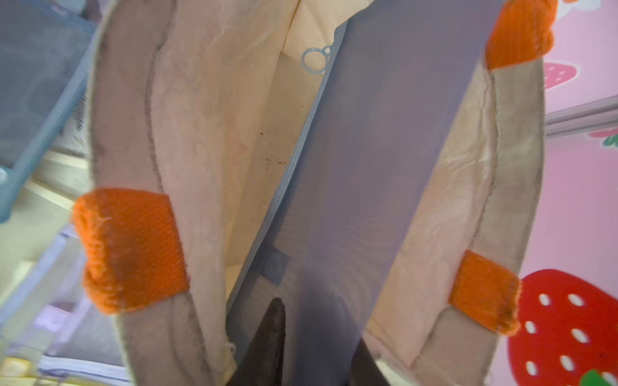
(1) Tell me the depth offset from the spot at pixel (336, 349) to the spot at pixel (545, 307). No need to be exact.
Solution: Something like 25 cm.
(2) From this vantage point, how far off is the spot at pixel (106, 136)? No need to be exact.
Solution: Around 6 cm.
(3) dist the spot at pixel (545, 307) to the spot at pixel (336, 349)? No need to be exact.
Solution: approx 45 cm
(4) What depth would a depth sensor at the camera report for the spot at pixel (69, 208)? No need to be exact.
Solution: Looks like 25 cm.
(5) Which is nearer to us in this shot, the spot at pixel (48, 116) or the spot at pixel (159, 82)?
Solution: The spot at pixel (159, 82) is closest.
(6) please estimate depth for the spot at pixel (180, 13)
No need to be exact.
Solution: The camera is 7 cm from the spot at pixel (180, 13).
(7) Using depth, how far is the spot at pixel (48, 116) from the spot at pixel (69, 208)? No need to be exact.
Solution: Around 10 cm.
